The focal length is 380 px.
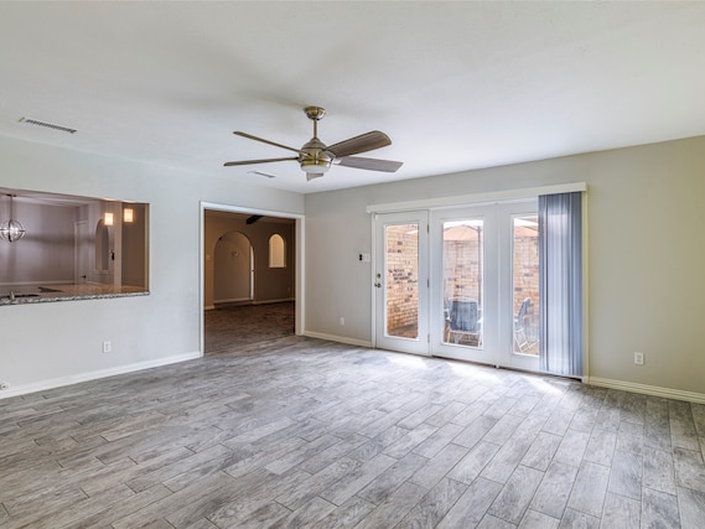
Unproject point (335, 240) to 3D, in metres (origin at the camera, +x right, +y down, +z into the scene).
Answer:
(-0.29, -0.40, 6.33)

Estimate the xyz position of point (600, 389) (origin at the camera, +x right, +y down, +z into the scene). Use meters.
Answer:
(2.59, 1.31, 3.91)

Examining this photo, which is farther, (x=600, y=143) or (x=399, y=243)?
(x=399, y=243)

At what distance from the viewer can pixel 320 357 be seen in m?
5.24

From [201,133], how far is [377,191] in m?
2.85

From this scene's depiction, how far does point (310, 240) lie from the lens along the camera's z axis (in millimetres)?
6694

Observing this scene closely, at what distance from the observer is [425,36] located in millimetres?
2028

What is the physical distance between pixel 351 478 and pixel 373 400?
1.32 metres

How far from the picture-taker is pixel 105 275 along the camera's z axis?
617 centimetres

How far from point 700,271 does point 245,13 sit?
14.3 feet

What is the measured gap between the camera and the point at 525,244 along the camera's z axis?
14.8ft

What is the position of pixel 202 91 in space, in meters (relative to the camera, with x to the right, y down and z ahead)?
(-1.08, -1.25, 2.71)

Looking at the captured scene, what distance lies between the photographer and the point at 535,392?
3.84m

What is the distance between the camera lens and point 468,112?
303 centimetres

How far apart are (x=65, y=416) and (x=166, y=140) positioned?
2691 mm

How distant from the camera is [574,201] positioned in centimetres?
411

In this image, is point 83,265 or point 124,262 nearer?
point 124,262

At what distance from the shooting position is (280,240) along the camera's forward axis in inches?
487

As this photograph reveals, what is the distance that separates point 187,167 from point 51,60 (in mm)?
2645

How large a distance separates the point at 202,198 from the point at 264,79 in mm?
3149

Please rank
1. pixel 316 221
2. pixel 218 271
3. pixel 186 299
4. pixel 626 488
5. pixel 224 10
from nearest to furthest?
pixel 224 10 < pixel 626 488 < pixel 186 299 < pixel 316 221 < pixel 218 271

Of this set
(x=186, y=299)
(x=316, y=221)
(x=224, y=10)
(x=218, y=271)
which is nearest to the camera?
(x=224, y=10)

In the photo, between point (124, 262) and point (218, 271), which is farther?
point (218, 271)
